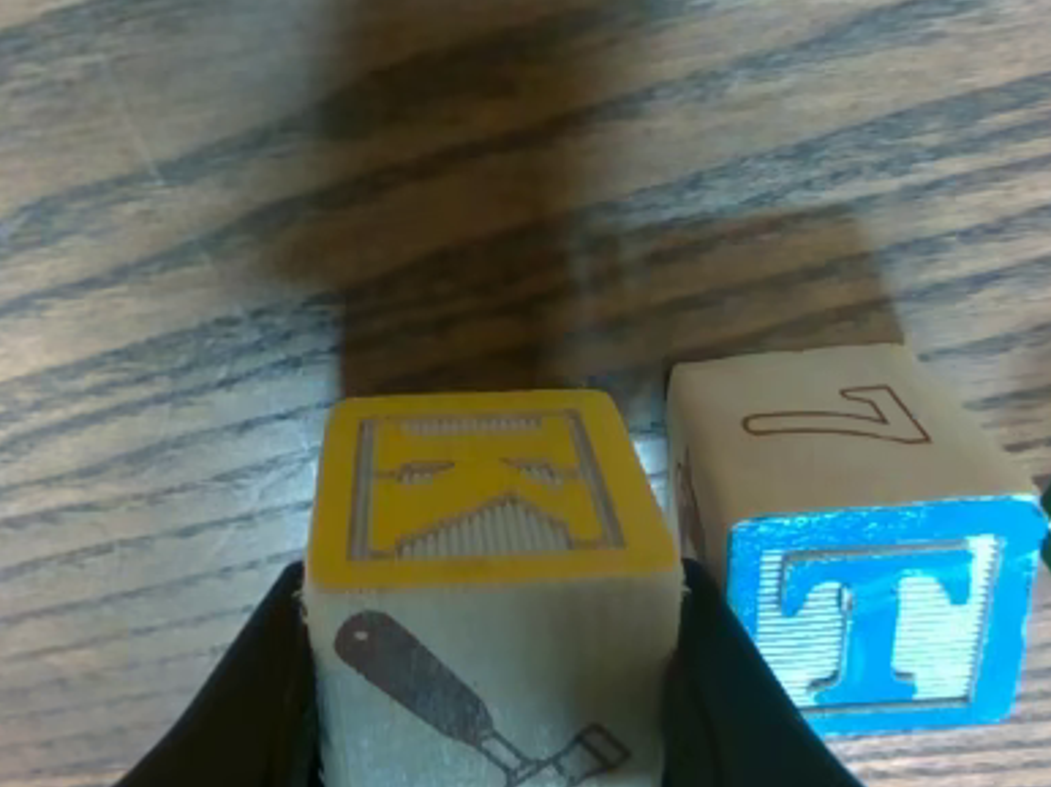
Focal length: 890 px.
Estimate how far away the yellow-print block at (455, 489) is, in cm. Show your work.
Real size ≈ 3.1 cm
Endpoints: (320, 494), (646, 484)
Apparent size = √((646 - 320)² + (494 - 484)²) = 326 px
Distance = focal length × real size / apparent size = 890 × 3.1 / 326 = 8.5 cm
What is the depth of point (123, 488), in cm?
11.6
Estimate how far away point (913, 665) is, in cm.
8.7
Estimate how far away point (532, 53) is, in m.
0.092
